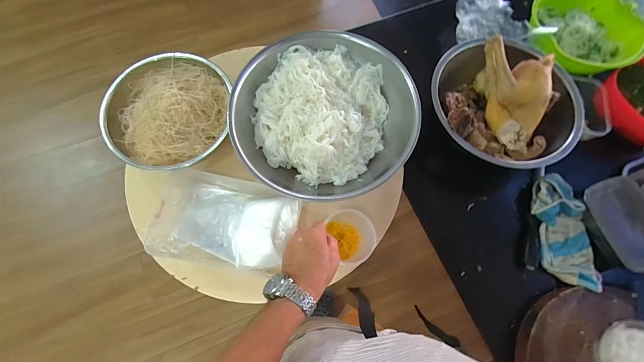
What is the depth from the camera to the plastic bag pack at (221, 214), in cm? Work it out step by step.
Edges: (158, 207), (291, 235)
True size parallel to the image plane ~ 26.0 cm
Size in the image = sqrt((291 - 158)**2 + (235 - 207)**2) = 136 px
Focal length ~ 320 px
Distance from the camera = focal length * true size / size in the image = 320 * 26.0 / 136 = 61.2 cm
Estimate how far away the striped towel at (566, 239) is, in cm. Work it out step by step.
Edges: (549, 173), (575, 285)
True size parallel to the image plane ~ 24.5 cm
Size in the image = sqrt((575 - 549)**2 + (285 - 173)**2) = 115 px
Distance from the camera = focal length * true size / size in the image = 320 * 24.5 / 115 = 68.2 cm
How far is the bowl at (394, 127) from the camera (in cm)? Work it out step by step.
Edges: (227, 115), (422, 115)
True size parallel to the image plane ~ 39.3 cm
Size in the image = 422 - 227 = 195 px
Distance from the camera = focal length * true size / size in the image = 320 * 39.3 / 195 = 64.5 cm
